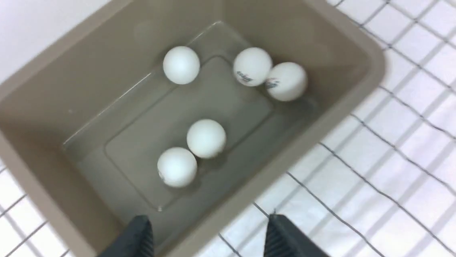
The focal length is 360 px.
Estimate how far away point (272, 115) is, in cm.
38.3
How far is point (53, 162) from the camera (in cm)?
35.0
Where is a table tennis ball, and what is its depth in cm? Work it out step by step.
Pixel: (252, 61)
Opposite edges: (242, 83), (261, 49)
Size in the image = √((261 − 242)² + (83 − 49)²) = 39 px
Actual size ≈ 3.9 cm
Distance = focal length × actual size / size in the image = 360 × 3.9 / 39 = 36.0 cm
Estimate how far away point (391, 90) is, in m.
0.386
